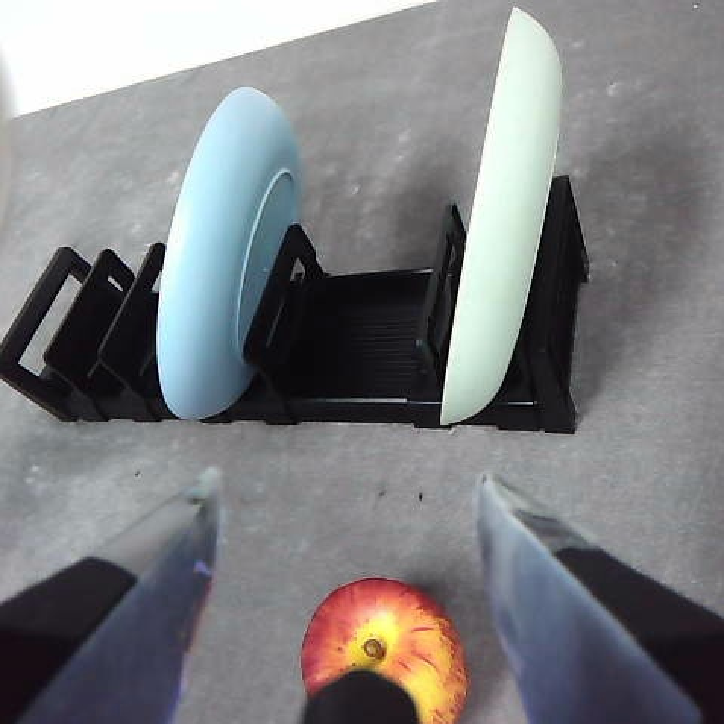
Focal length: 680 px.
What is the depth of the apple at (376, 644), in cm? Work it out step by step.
Real span ≈ 7.0 cm
Opposite edges: (309, 625), (465, 670)
Apparent span = √((465 - 309)² + (670 - 625)²) = 162 px
Distance = focal length × real span / apparent span = 680 × 7.0 / 162 = 29.4 cm
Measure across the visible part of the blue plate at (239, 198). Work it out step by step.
Real span ≈ 18.1 cm
Opposite edges: (180, 416), (268, 98)
Apparent span = √((268 - 180)² + (416 - 98)²) = 330 px
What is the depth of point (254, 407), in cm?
45.5
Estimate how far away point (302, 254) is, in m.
0.466
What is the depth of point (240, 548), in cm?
42.0
